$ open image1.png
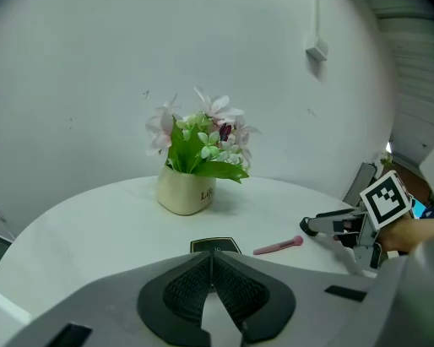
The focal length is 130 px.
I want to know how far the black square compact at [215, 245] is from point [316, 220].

approx. 0.215 meters

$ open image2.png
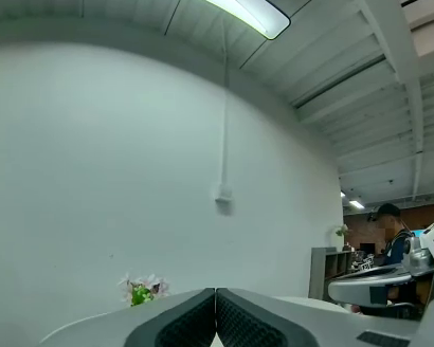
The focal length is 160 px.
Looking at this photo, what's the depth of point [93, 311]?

approx. 0.380 meters

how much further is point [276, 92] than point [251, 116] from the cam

approx. 0.382 meters

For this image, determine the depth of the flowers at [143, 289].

approx. 0.359 meters

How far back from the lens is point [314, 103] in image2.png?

approx. 1.605 meters

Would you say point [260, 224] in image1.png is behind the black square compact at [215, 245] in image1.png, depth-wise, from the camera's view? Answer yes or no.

yes

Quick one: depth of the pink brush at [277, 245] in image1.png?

approx. 0.178 meters

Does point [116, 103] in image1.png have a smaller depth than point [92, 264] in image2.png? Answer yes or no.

yes

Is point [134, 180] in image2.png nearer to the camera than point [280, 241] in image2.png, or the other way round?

point [134, 180] in image2.png

